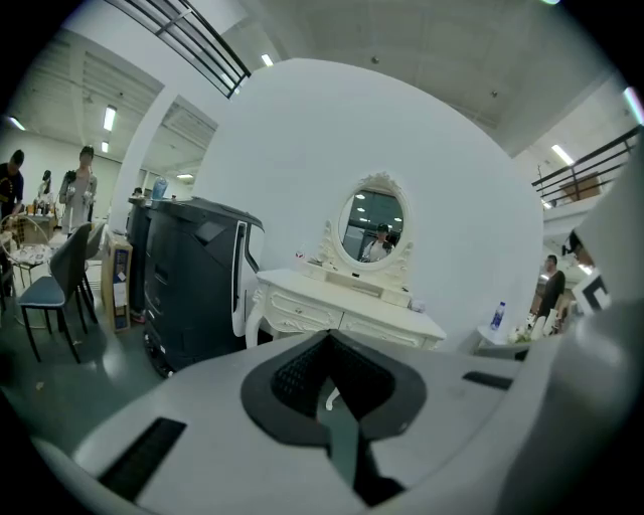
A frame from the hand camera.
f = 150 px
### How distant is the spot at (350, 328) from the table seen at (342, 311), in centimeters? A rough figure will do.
9 cm

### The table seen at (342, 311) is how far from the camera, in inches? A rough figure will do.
26 in

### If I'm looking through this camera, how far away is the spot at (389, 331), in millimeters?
590 mm

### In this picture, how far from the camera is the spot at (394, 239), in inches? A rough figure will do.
39 in

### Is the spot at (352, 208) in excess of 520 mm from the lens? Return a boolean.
True

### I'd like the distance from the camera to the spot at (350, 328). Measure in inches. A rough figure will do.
26 in

